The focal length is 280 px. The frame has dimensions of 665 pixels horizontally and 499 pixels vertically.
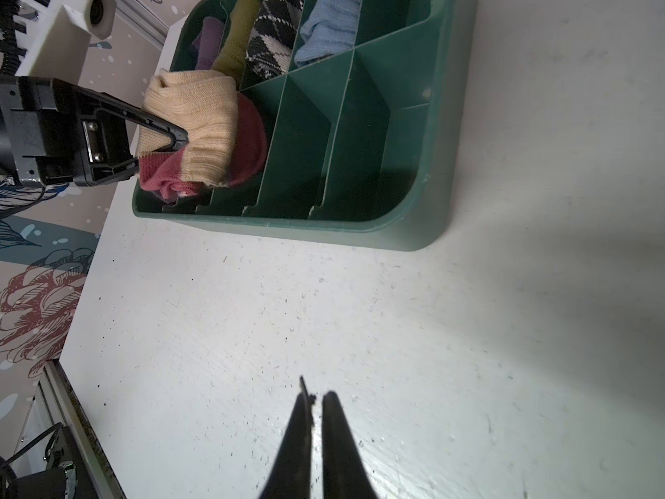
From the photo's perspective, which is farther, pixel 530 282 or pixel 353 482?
pixel 530 282

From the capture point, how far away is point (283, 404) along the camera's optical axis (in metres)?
0.23

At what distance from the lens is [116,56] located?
1.899 ft

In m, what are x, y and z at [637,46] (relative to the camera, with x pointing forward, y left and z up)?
(0.161, -0.165, 0.104)

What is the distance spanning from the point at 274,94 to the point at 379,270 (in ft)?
0.53

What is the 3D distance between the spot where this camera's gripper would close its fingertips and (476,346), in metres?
0.12

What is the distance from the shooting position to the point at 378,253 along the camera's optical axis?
0.21 m

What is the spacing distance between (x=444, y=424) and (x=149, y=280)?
41.2 cm

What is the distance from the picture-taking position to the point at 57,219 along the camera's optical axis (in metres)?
0.54

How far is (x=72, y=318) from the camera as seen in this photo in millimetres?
590

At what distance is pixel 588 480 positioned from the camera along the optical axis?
137 millimetres

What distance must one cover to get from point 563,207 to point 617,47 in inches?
3.57

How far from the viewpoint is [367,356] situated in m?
0.20

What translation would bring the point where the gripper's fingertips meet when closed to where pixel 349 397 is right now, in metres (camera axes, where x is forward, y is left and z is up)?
(0.108, -0.019, -0.050)

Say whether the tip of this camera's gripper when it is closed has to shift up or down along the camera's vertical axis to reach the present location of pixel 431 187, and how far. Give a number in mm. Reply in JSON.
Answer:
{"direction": "up", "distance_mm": 75}

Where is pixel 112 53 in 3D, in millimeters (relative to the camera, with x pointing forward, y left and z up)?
(571, 480, 399)

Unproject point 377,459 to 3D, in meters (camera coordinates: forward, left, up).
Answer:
(0.185, -0.028, -0.128)

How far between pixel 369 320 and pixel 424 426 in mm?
68

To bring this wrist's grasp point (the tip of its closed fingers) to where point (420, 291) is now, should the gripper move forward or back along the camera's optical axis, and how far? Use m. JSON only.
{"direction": "forward", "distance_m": 0.098}

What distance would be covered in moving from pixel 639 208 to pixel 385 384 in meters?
0.16

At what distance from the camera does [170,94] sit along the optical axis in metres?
0.21

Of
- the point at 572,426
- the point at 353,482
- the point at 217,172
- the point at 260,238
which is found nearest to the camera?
the point at 353,482

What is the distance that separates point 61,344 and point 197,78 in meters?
0.69

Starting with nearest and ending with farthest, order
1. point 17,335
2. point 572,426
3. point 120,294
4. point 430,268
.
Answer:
point 572,426 < point 430,268 < point 120,294 < point 17,335

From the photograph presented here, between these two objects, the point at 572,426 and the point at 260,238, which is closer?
the point at 572,426

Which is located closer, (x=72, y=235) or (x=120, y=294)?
(x=120, y=294)

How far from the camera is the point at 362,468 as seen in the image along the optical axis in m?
0.06
